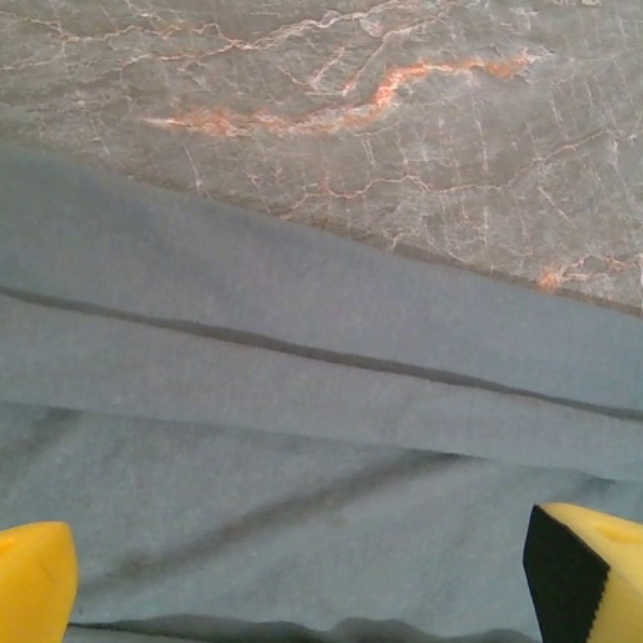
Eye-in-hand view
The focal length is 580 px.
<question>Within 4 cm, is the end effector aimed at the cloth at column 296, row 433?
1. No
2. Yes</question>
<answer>1.</answer>
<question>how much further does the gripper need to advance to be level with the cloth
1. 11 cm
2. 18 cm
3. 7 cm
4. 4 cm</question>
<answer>1.</answer>
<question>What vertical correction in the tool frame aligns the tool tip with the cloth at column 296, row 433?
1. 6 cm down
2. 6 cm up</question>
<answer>1.</answer>
